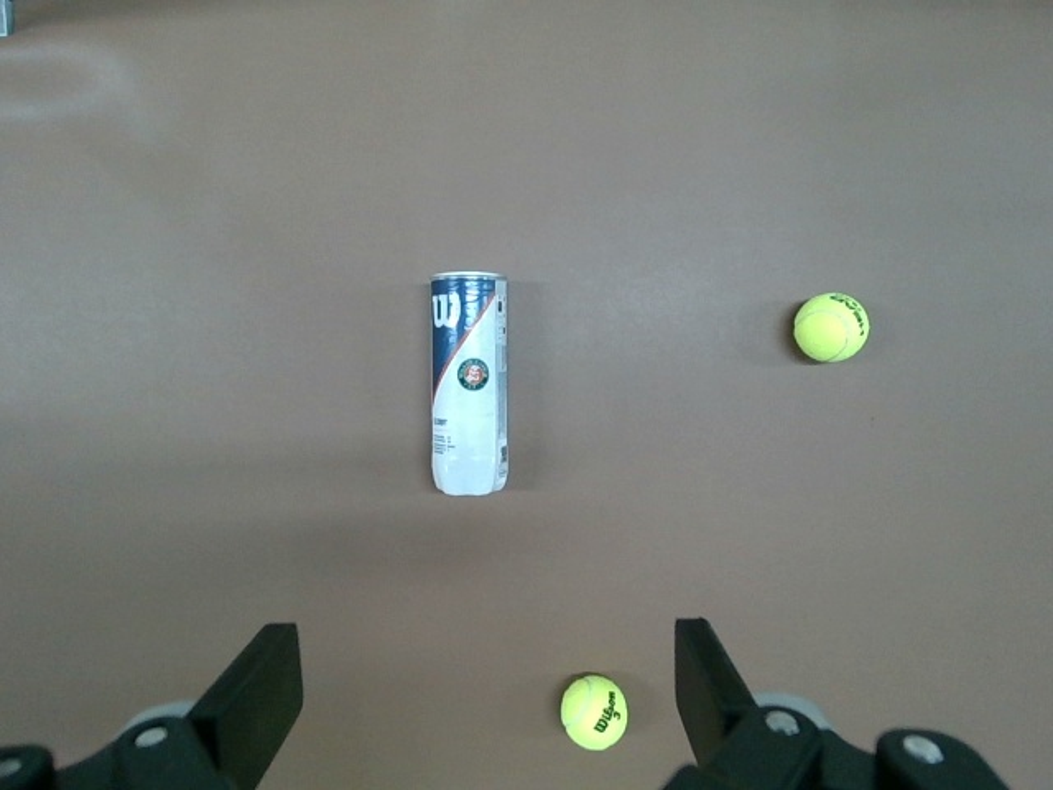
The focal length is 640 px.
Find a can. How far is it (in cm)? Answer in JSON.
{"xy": [469, 300], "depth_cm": 57.7}
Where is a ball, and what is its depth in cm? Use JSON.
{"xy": [594, 711], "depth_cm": 62.1}
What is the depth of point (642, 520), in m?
0.66
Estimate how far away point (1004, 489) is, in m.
0.65
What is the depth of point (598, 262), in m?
0.65
